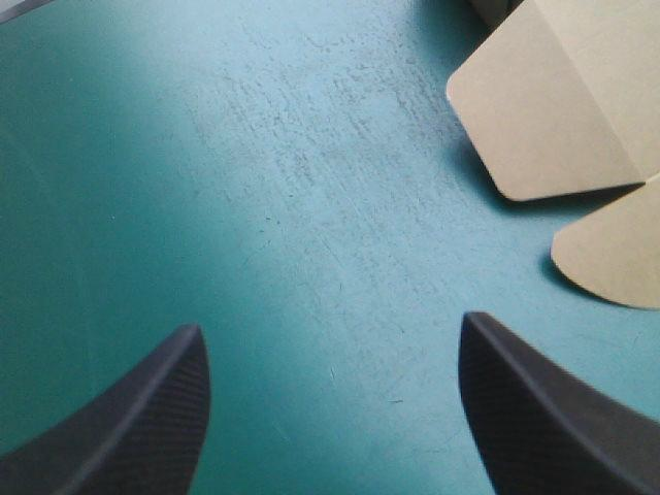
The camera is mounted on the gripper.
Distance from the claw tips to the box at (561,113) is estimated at 12.5 in.
